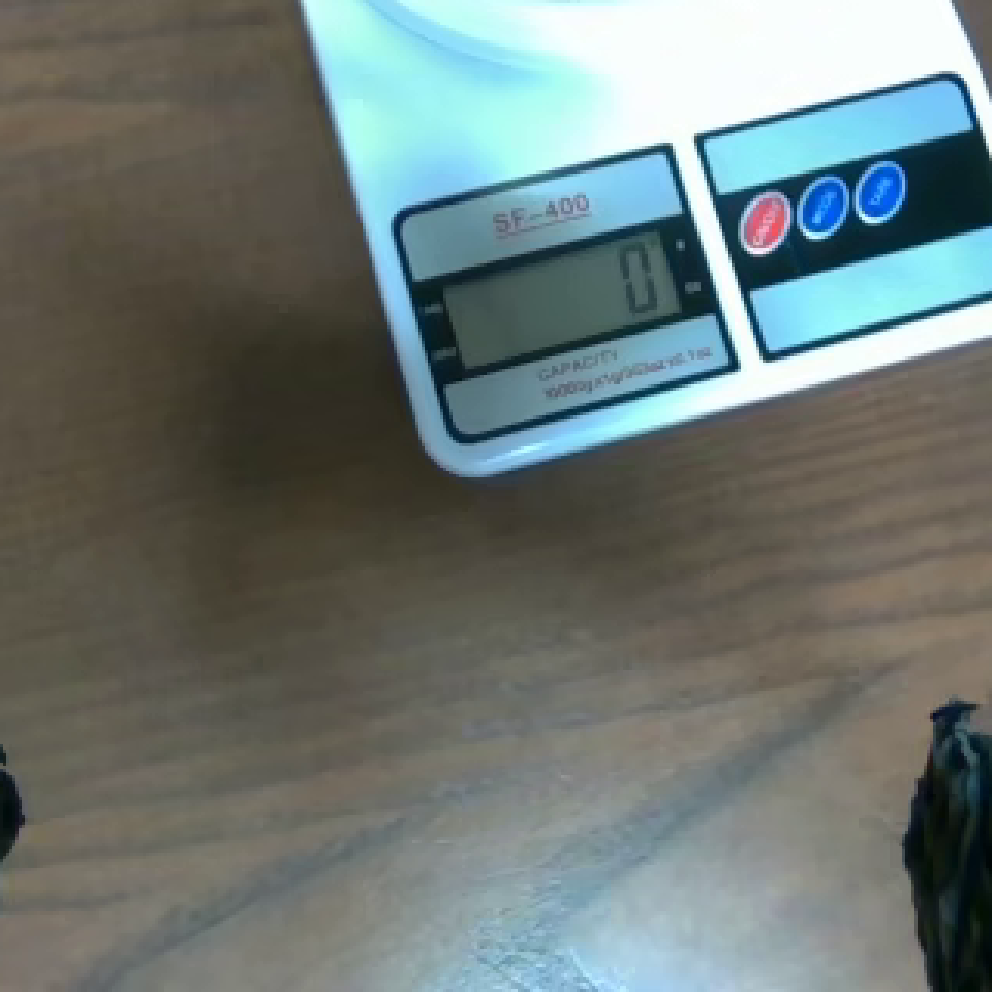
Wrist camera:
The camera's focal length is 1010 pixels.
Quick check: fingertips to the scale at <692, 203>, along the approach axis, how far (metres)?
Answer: 0.160 metres
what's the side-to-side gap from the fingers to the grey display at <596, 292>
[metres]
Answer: right 0.029 metres
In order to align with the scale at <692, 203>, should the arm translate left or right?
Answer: right
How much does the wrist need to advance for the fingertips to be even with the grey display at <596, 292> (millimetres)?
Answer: 148 millimetres
